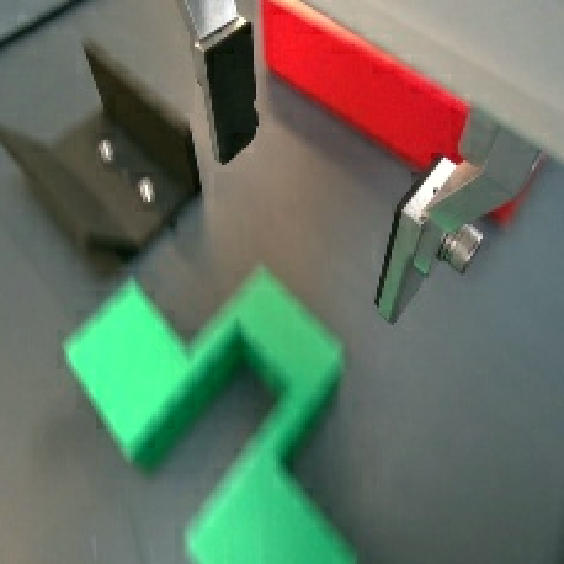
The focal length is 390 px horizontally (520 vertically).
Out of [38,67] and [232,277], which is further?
[38,67]

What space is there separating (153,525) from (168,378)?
0.186ft

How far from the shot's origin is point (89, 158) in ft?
0.99

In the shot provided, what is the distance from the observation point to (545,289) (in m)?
0.25

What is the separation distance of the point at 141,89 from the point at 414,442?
24.6 cm

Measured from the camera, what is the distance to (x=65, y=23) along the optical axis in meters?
0.41

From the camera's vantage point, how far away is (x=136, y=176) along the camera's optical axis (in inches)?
11.54

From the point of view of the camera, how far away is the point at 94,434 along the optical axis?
8.42 inches

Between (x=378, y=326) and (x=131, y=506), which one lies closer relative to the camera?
(x=131, y=506)

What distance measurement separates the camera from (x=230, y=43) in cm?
14.8

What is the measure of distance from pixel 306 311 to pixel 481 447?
0.11 m

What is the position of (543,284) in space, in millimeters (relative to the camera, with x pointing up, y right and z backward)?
(-1, 173, -251)

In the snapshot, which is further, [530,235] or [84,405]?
[530,235]

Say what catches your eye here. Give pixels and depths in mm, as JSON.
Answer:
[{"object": "red board", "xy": [373, 102], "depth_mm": 296}, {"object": "fixture", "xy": [102, 161], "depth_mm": 301}]

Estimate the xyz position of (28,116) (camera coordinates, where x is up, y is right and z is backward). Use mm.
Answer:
(109, -223, -339)

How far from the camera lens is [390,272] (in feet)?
0.42

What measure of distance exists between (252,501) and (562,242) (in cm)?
25.0

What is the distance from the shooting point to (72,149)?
12.12 inches
